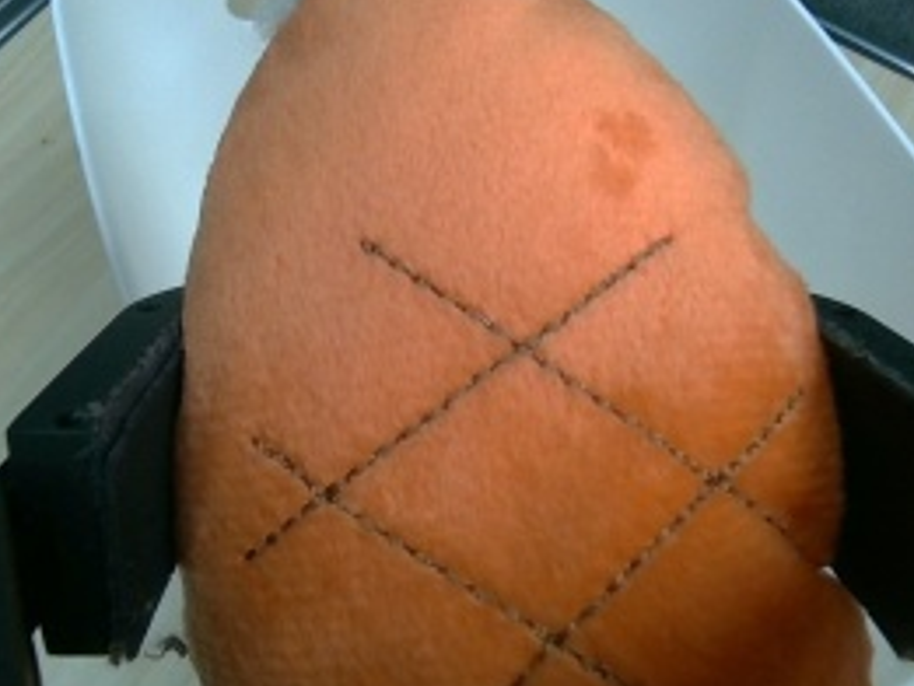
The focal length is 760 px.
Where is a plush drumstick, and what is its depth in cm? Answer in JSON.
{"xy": [499, 390], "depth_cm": 6.8}
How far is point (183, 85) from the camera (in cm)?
27.4
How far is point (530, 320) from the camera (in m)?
0.068
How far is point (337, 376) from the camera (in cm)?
6.9
